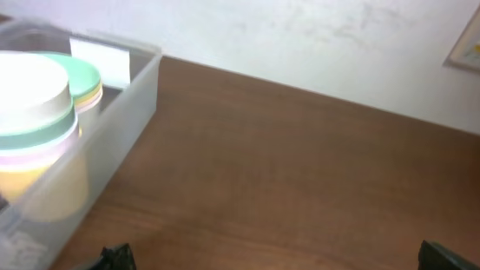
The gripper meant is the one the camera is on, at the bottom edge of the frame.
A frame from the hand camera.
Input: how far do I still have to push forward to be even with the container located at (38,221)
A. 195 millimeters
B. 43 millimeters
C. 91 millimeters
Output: C. 91 millimeters
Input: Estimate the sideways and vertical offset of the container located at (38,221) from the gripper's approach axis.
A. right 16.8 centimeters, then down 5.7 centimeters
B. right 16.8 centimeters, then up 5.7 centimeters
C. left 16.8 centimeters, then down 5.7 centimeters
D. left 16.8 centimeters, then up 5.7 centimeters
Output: C. left 16.8 centimeters, then down 5.7 centimeters
